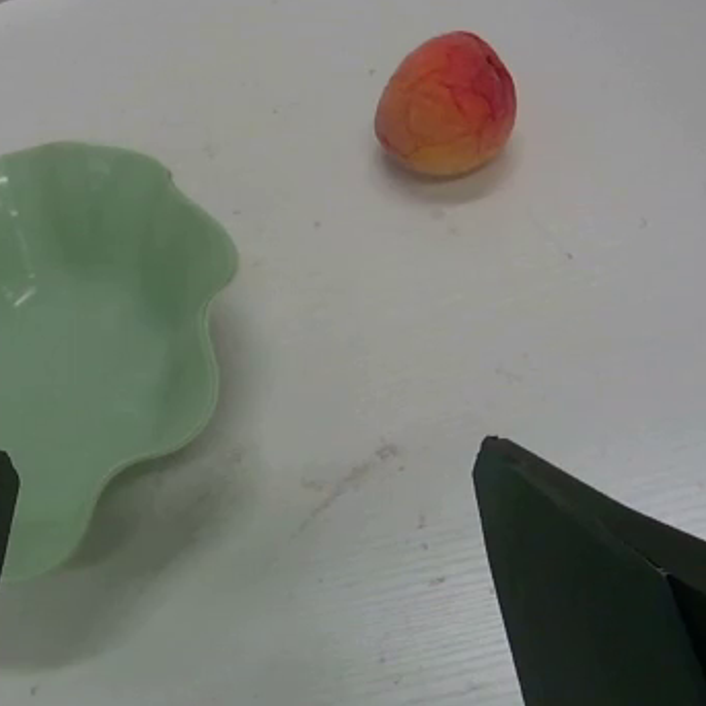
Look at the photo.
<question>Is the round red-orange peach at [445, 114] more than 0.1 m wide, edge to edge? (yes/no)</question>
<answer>No</answer>
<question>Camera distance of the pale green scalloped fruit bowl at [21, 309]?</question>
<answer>Approximately 0.419 m</answer>
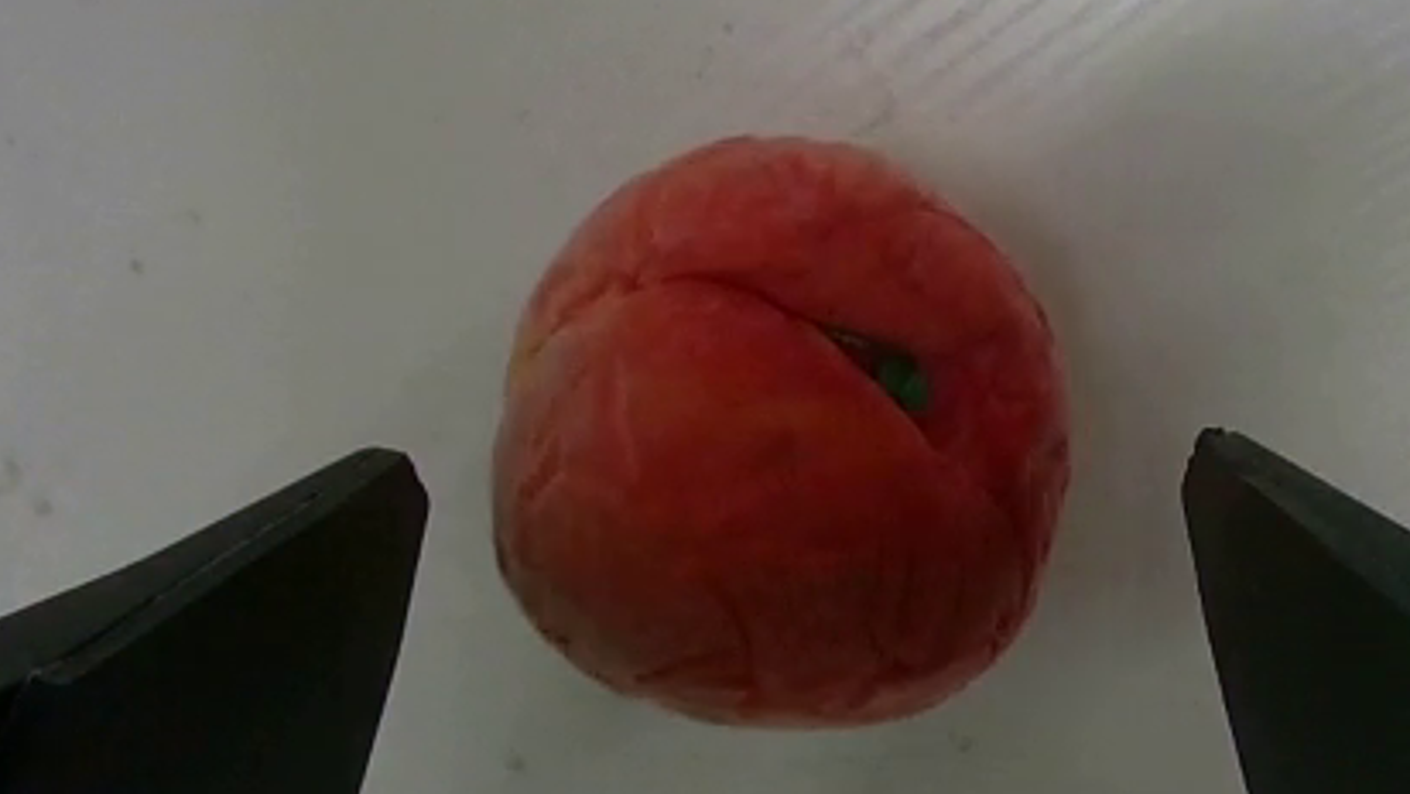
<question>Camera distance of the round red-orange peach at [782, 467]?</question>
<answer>Approximately 0.126 m</answer>
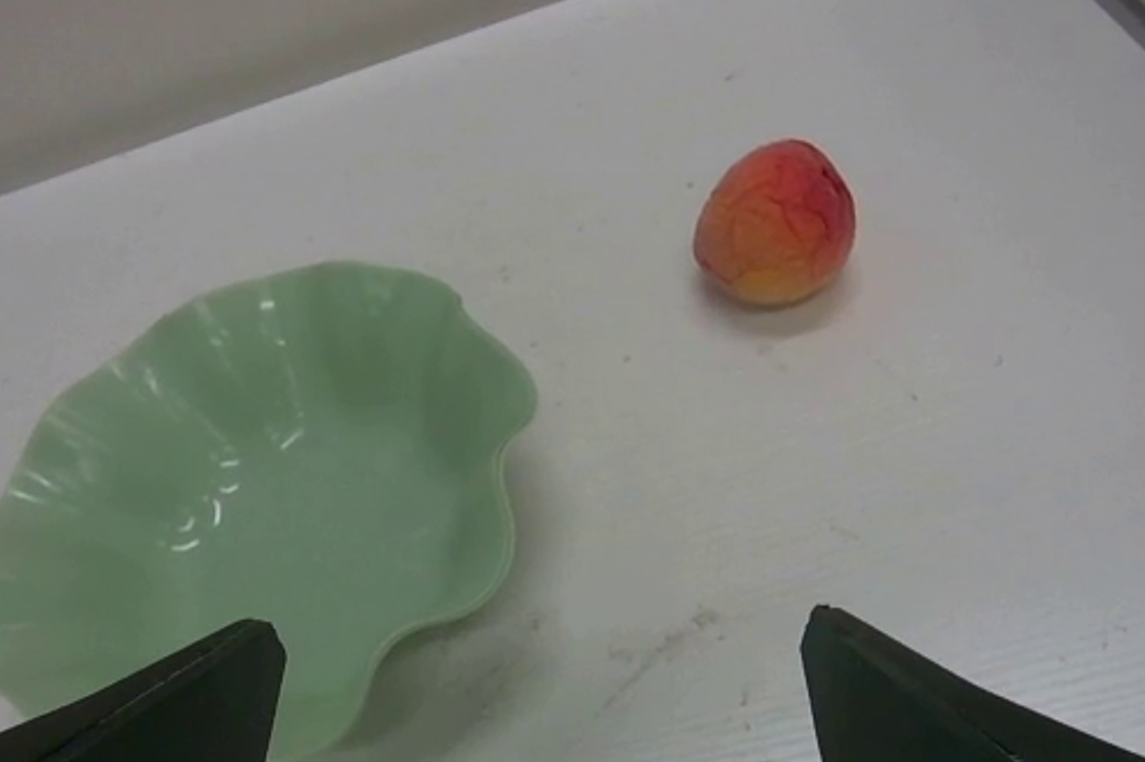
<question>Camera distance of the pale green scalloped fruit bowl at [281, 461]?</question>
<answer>Approximately 0.416 m</answer>
